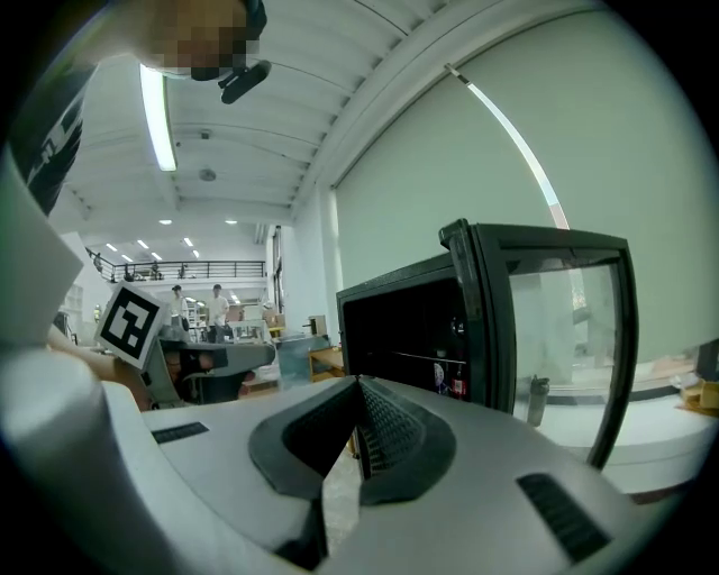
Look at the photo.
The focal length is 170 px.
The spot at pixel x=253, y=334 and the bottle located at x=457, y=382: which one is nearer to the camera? bottle located at x=457, y=382
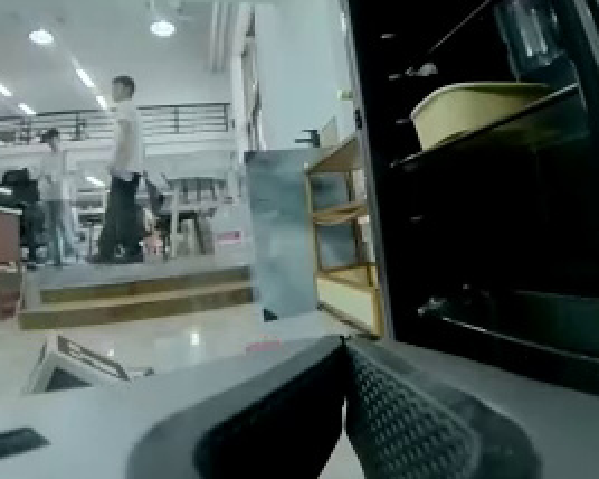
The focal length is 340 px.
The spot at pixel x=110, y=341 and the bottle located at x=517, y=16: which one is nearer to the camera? bottle located at x=517, y=16
